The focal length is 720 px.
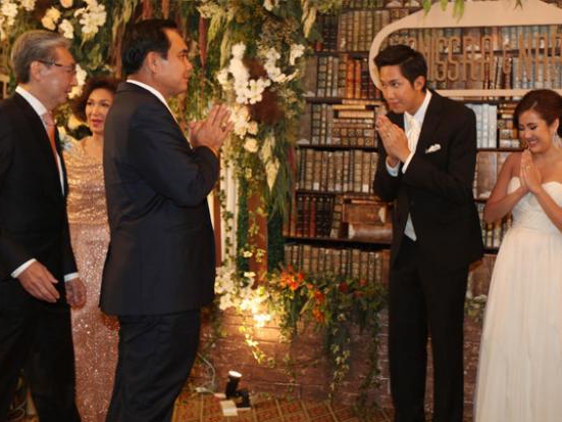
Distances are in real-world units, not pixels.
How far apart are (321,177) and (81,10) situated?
254cm

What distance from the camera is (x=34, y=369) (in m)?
2.62

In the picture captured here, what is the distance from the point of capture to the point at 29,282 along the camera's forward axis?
235 cm

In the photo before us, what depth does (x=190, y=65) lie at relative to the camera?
7.88ft

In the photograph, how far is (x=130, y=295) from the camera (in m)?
2.18

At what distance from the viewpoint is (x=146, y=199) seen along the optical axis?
85.7 inches

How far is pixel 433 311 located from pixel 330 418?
1.06 m

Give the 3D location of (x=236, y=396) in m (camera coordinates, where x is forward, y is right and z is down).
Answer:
(4.02, -0.25, 1.03)

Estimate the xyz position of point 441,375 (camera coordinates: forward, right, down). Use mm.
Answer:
(3103, 690, 707)

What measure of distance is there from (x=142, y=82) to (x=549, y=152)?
187 centimetres

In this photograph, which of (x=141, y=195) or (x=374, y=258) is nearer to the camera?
(x=141, y=195)

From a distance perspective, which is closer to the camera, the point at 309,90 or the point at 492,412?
the point at 492,412

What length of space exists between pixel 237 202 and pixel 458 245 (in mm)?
2793

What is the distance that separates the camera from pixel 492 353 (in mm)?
3112

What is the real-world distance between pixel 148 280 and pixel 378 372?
2073mm

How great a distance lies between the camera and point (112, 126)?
2208 millimetres

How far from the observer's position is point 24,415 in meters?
3.76

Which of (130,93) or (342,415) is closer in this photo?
(130,93)

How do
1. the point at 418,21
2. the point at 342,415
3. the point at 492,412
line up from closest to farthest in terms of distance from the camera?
1. the point at 492,412
2. the point at 342,415
3. the point at 418,21

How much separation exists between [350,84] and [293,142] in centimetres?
192

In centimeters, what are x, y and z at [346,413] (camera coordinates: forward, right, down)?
(389, 35, 109)

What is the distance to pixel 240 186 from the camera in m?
5.17

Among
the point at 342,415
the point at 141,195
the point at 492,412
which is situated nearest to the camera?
the point at 141,195
